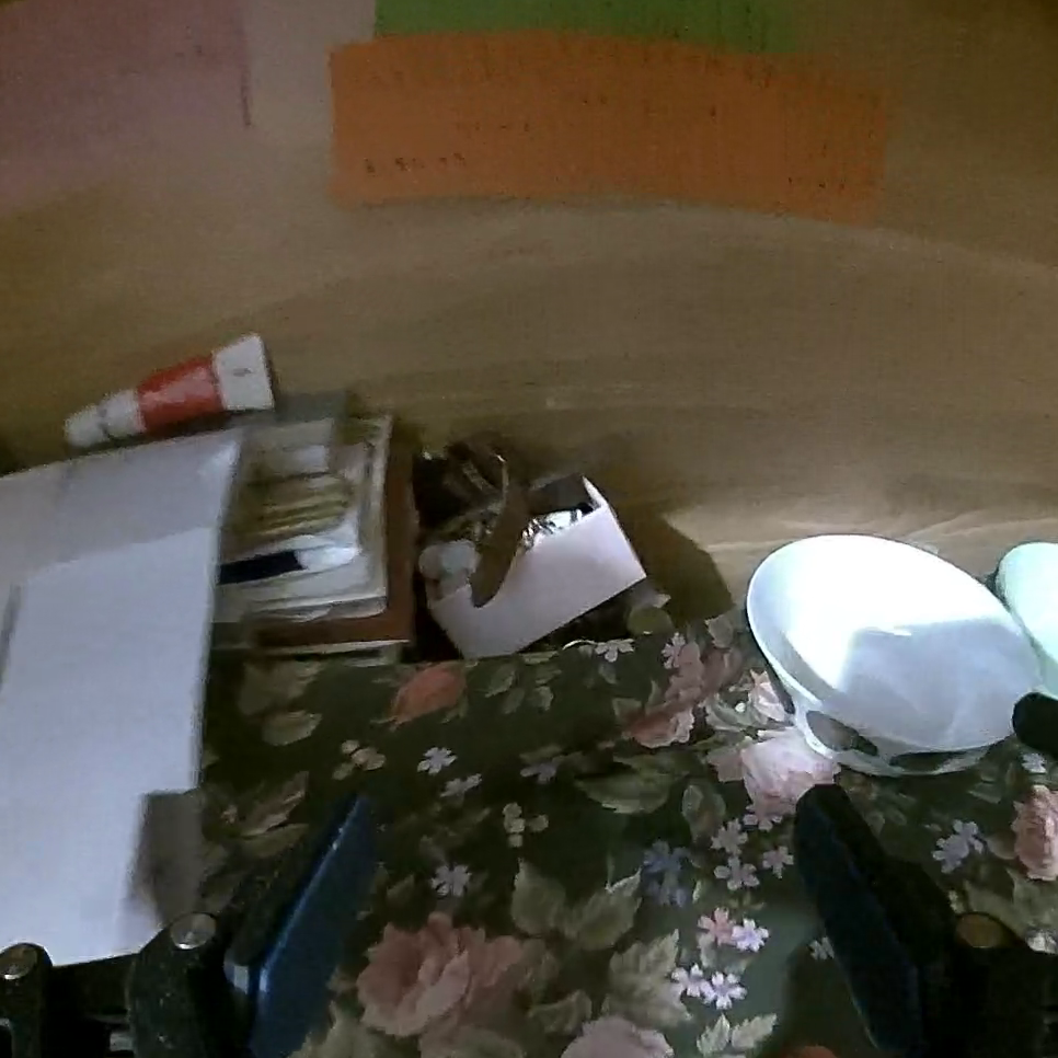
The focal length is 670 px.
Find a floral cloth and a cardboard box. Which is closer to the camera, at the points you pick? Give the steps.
Floral cloth: pixel (589, 1056), depth ≈ 18.6 cm
Cardboard box: pixel (577, 567), depth ≈ 22.8 cm
Comparison: 18.6 < 22.8
Answer: floral cloth
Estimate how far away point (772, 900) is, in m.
0.229
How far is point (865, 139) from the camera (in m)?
0.193
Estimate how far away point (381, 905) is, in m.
0.220
